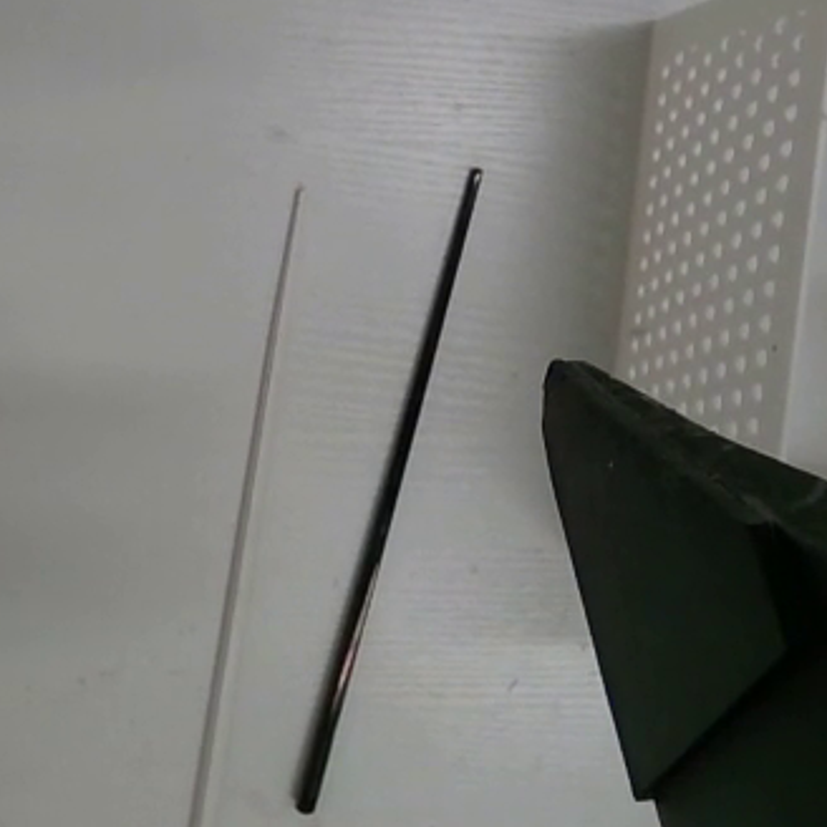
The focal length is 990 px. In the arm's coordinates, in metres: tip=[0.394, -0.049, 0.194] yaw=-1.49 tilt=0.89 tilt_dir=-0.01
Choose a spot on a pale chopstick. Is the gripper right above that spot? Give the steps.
Pale chopstick: pixel (245, 543)
Where the gripper would land: (215, 321)
Error right in the image ≈ 0.009 m
Error up in the image ≈ -0.075 m
Image right, in the arm's axes = (cos(yaw), sin(yaw)) = (cos(-1.49), sin(-1.49)) = (0.081, -0.997)
Image up, in the arm's axes = (-sin(yaw), cos(yaw)) = (0.997, 0.081)
Move = error right · image right + error up · image up = 0.009 · (0.081, -0.997) + (-0.075) · (0.997, 0.081) = (-0.074, -0.015) m
Goal = tip + move = (0.394, -0.049) + (-0.074, -0.015) = (0.320, -0.064) m
Distance to move = √((-0.074)² + (-0.015)²) = 0.076 m
Lined up (within 0.02 m)? 0.076 ≥ 0.02, so no
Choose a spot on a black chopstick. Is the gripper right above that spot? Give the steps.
Black chopstick: pixel (384, 518)
Where the gripper would land: (215, 321)
Error right in the image ≈ 0.057 m
Error up in the image ≈ -0.068 m
Image right, in the arm's axes = (cos(yaw), sin(yaw)) = (cos(-1.49), sin(-1.49)) = (0.081, -0.997)
Image up, in the arm's axes = (-sin(yaw), cos(yaw)) = (0.997, 0.081)
Move = error right · image right + error up · image up = 0.057 · (0.081, -0.997) + (-0.068) · (0.997, 0.081) = (-0.063, -0.062) m
Goal = tip + move = (0.394, -0.049) + (-0.063, -0.062) = (0.331, -0.111) m
Distance to move = √((-0.063)² + (-0.062)²) = 0.088 m
Lined up (within 0.02 m)? 0.088 ≥ 0.02, so no
